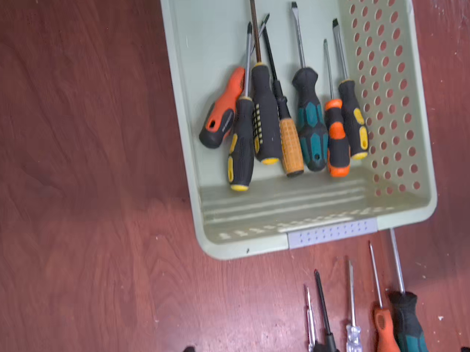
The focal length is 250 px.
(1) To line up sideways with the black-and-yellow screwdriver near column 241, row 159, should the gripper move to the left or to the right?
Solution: left
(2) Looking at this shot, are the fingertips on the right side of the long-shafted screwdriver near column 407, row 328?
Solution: no
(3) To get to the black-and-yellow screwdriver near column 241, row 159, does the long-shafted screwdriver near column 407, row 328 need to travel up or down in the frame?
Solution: up
